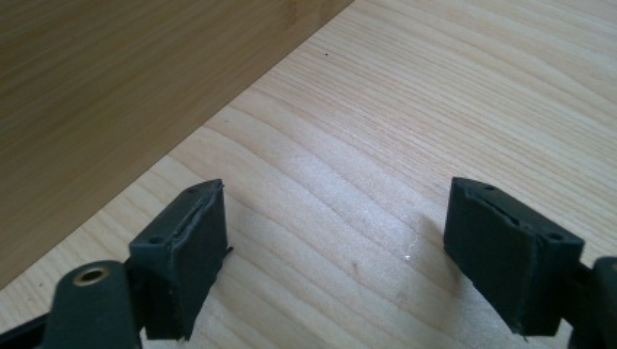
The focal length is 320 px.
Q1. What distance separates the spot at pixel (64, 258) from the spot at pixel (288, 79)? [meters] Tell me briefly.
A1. About 0.106 m, straight-line.

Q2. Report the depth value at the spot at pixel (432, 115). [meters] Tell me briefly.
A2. Roughly 0.130 m from the viewpoint.

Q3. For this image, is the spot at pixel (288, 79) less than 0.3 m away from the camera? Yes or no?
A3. yes

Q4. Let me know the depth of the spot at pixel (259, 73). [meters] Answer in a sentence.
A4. The spot at pixel (259, 73) sits about 0.139 m away.

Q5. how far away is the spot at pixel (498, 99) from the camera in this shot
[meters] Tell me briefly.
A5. About 0.134 m from the camera.

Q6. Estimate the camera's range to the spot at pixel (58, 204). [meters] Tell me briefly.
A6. Somewhere near 0.096 m.

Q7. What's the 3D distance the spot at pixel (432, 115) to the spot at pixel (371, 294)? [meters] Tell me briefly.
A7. Close to 0.077 m.

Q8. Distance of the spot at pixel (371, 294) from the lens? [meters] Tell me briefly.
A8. 0.095 m.

